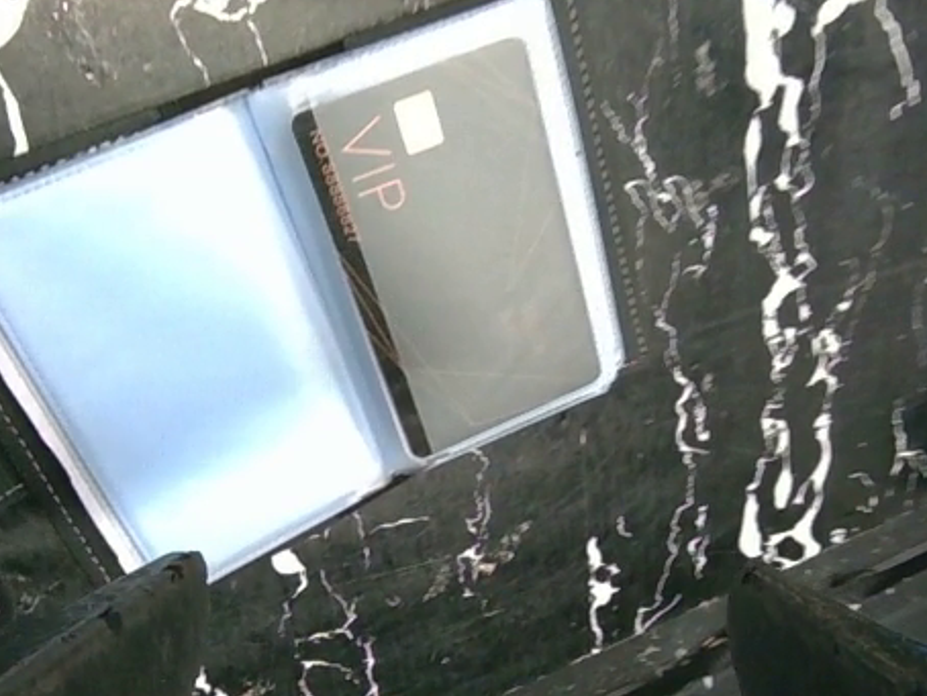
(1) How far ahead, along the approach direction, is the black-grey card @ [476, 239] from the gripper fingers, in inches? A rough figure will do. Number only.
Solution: 4
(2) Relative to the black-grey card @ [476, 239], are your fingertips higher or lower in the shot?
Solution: lower
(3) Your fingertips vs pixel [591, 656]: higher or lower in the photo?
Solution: higher
